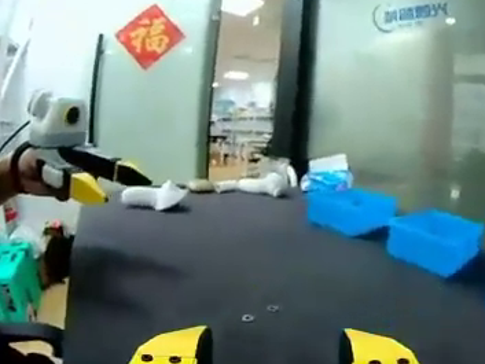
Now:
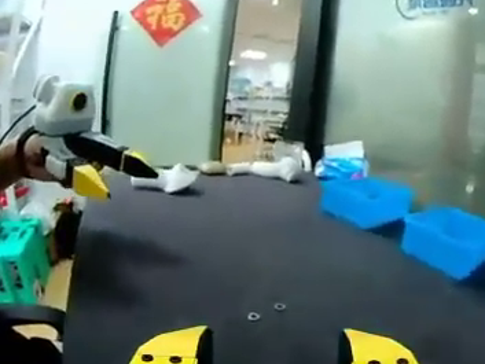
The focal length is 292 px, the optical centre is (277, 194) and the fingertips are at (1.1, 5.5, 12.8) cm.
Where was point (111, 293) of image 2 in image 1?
[109, 304]
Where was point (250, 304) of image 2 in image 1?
[244, 307]
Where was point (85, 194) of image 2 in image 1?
[83, 200]
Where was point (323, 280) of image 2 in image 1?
[313, 284]
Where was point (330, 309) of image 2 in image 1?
[323, 309]
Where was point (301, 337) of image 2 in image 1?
[298, 338]
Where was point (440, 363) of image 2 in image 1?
[434, 354]
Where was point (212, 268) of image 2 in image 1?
[205, 278]
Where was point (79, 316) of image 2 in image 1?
[77, 325]
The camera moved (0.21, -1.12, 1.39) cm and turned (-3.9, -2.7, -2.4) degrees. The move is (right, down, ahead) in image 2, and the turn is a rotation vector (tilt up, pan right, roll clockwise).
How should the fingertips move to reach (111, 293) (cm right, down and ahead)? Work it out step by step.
Match in image 1: (109, 304)
Lens distortion: too large to triangulate
Depth by eye ≈ 23.0 cm
Right of the camera ≈ -15.5 cm
Down from the camera ≈ 9.2 cm
From the fingertips = (right, down, depth) - fingertips = (-15.5, 9.2, 23.0) - (1.1, 5.5, 12.8) = (-16.6, 3.7, 10.2) cm
Between the fingers? no
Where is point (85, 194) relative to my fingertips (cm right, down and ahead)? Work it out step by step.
Match in image 1: (83, 200)
Lens distortion: too large to triangulate
Depth by eye ≈ 24.9 cm
Right of the camera ≈ -19.4 cm
Down from the camera ≈ -0.1 cm
From the fingertips = (right, down, depth) - fingertips = (-19.4, -0.1, 24.9) - (1.1, 5.5, 12.8) = (-20.5, -5.6, 12.1) cm
Between the fingers? no
